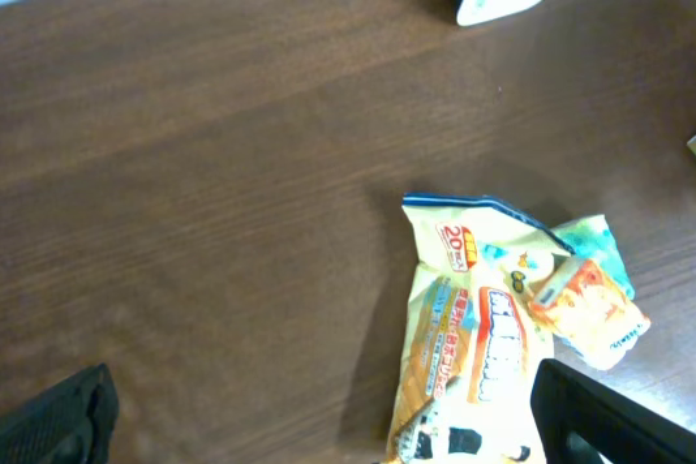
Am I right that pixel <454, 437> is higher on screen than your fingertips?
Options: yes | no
no
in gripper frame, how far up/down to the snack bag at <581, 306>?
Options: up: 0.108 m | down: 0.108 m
down: 0.108 m
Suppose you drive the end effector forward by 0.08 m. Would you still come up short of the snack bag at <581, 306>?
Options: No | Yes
Yes
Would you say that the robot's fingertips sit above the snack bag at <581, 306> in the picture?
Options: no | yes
no
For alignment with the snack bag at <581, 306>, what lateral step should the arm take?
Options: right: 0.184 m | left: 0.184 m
right: 0.184 m
